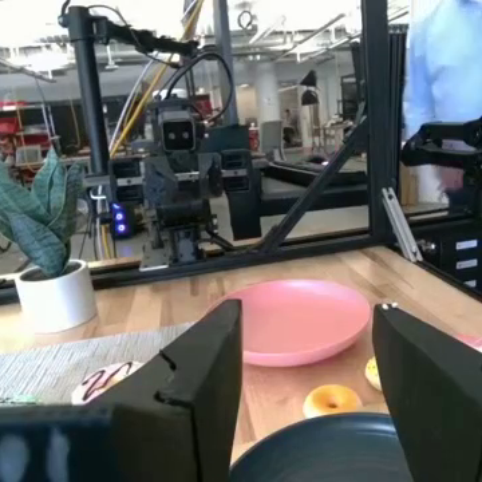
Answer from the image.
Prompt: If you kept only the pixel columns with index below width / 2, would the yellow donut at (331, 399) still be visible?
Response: no

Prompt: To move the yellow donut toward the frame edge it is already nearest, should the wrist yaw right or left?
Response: left

